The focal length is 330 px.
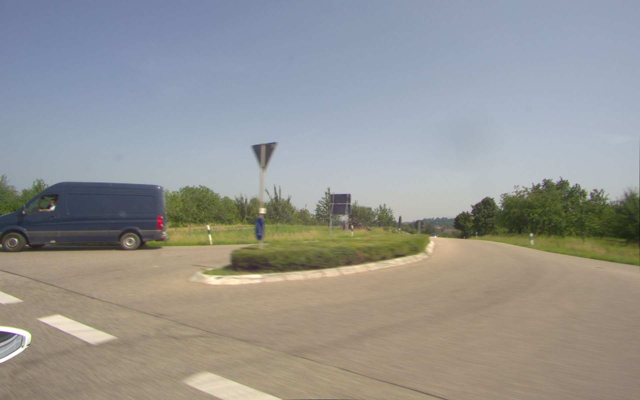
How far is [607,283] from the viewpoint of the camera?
25.1ft

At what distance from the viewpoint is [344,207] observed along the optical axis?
28.4 meters

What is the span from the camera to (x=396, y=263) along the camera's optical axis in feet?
32.3

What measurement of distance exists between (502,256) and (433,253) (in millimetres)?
3327

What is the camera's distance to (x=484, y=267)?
981 cm

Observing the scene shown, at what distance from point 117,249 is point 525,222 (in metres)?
57.5

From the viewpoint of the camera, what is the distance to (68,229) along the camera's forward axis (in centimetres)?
1234

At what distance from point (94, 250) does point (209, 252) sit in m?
4.06

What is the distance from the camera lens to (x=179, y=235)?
17.6 m

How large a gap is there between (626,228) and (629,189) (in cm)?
287

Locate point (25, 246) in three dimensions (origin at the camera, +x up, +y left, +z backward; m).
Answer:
(-1.44, 11.01, -12.22)

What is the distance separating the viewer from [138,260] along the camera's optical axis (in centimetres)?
945

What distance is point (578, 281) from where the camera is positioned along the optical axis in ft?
25.2

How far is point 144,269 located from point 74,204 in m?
6.75

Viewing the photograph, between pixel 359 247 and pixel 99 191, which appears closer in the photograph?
pixel 359 247

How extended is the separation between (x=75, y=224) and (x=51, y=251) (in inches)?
67.4

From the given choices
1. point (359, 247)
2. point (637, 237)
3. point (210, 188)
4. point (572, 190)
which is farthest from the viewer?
point (210, 188)

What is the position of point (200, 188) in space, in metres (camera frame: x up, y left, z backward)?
(3.79, 26.84, -73.51)

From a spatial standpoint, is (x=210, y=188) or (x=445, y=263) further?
(x=210, y=188)

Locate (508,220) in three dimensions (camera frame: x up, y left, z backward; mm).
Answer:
(-2174, -29071, -50461)

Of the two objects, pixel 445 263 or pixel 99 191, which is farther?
pixel 99 191

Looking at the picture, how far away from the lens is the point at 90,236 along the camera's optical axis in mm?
12611

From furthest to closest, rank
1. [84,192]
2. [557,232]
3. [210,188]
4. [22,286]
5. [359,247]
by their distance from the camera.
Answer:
[210,188], [557,232], [84,192], [359,247], [22,286]
